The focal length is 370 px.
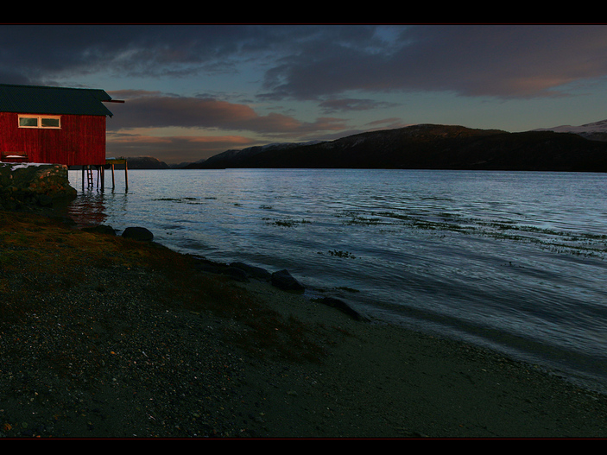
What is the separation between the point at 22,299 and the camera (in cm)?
567

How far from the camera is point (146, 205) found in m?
34.4

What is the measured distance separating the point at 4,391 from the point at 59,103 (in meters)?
36.6

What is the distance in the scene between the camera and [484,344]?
25.2 ft

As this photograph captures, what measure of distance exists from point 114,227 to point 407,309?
17.6 metres

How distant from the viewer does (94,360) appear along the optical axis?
461cm

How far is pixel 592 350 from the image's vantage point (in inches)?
297

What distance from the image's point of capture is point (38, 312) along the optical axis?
5.38 meters

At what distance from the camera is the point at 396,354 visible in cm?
676

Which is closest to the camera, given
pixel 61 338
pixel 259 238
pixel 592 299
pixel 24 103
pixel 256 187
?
pixel 61 338

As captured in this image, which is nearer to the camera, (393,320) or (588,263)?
(393,320)

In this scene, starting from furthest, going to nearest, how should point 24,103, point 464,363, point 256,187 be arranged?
point 256,187 → point 24,103 → point 464,363

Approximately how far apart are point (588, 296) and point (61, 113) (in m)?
38.0

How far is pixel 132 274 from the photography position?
852cm

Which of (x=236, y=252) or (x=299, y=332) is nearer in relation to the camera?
(x=299, y=332)

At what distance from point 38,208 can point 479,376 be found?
1092 inches

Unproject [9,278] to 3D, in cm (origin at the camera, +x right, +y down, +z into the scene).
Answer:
(-513, 89, 640)

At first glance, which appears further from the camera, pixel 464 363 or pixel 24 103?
pixel 24 103

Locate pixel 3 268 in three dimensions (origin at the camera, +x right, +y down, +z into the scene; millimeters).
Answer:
(-5580, 758, 6806)

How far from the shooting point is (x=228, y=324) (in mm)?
6840

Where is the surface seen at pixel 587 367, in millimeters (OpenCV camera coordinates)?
(5284, 2606, 6886)

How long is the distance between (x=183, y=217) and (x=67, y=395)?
76.7ft

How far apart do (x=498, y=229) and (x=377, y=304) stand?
604 inches
